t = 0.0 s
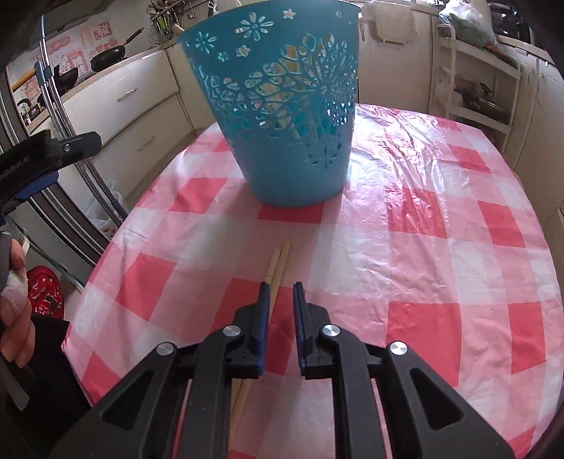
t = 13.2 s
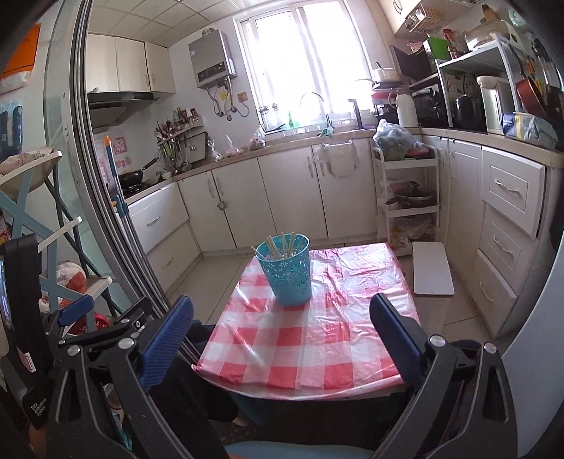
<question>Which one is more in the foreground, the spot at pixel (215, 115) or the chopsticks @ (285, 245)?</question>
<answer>The chopsticks @ (285, 245).</answer>
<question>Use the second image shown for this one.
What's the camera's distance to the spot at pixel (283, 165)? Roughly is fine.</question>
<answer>About 137 cm.</answer>
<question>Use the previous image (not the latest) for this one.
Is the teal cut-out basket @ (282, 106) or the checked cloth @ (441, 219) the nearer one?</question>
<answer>The teal cut-out basket.</answer>
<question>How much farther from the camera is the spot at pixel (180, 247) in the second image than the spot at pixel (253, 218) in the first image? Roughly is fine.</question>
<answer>141 cm.</answer>
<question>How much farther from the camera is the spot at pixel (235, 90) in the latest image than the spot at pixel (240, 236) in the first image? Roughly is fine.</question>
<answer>144 cm.</answer>
